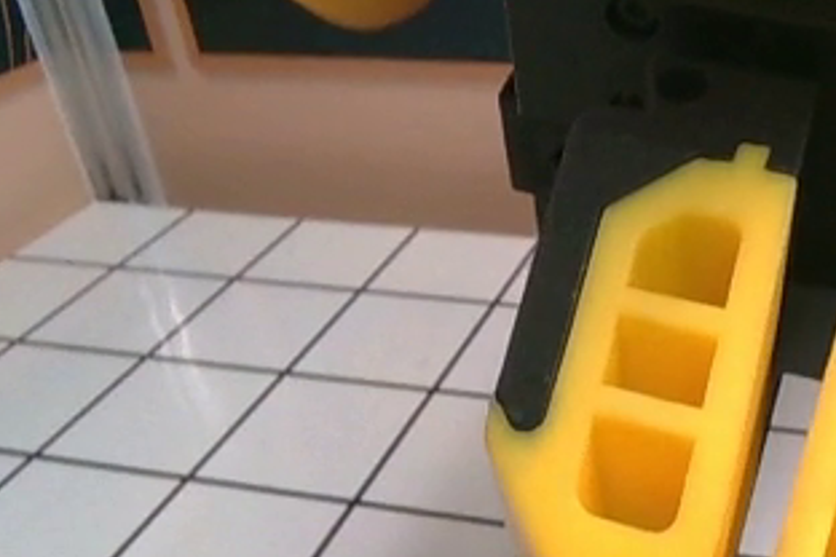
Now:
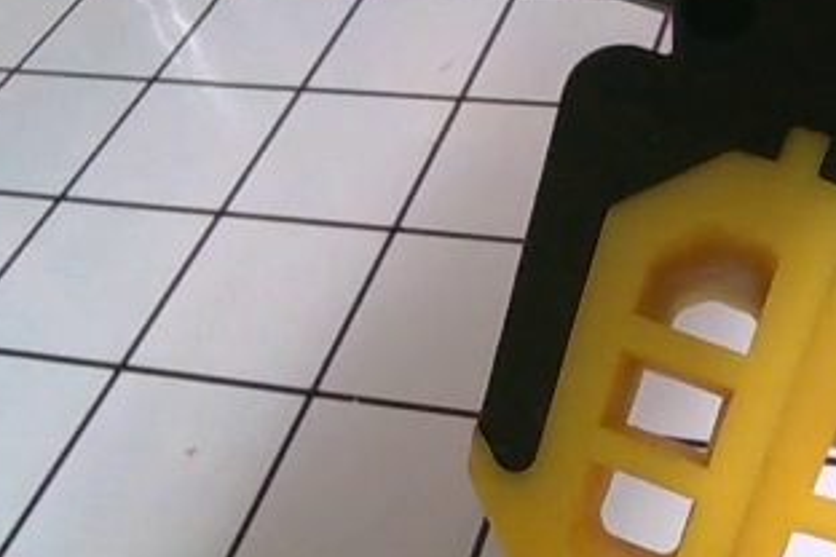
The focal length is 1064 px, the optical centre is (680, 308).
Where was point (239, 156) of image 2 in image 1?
[214, 430]
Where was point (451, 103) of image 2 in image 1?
[423, 393]
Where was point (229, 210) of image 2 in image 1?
[197, 475]
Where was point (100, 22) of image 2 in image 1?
[106, 305]
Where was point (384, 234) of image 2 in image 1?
[343, 506]
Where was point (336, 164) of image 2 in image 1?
[306, 441]
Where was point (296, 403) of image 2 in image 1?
out of view
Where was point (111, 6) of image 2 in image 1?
[119, 292]
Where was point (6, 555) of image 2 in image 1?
out of view
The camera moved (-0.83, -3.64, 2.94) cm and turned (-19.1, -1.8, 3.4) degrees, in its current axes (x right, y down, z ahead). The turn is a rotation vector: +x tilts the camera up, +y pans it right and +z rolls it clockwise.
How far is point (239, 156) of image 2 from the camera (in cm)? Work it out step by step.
In image 1: (214, 430)
Lens distortion: small
Without the rotation = (214, 430) rotated by (19.1, 1.8, -3.4) degrees = (245, 99)
Disparity in y = 99 - 156 = -57 px
Pixels from centre = 99 - 308 = -209 px
Depth = (focal length * move down - pixels from centre * move ahead) / disparity = (1064 * (-3.64) - (-209) * 2.94) / (-57) = (-3872.96 - (-614.46)) / (-57) = -3258.5 / (-57) = 57.2 cm
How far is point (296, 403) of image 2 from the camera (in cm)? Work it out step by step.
In image 1: out of view, so can't triangulate
Depth by eye ~ 46.8 cm
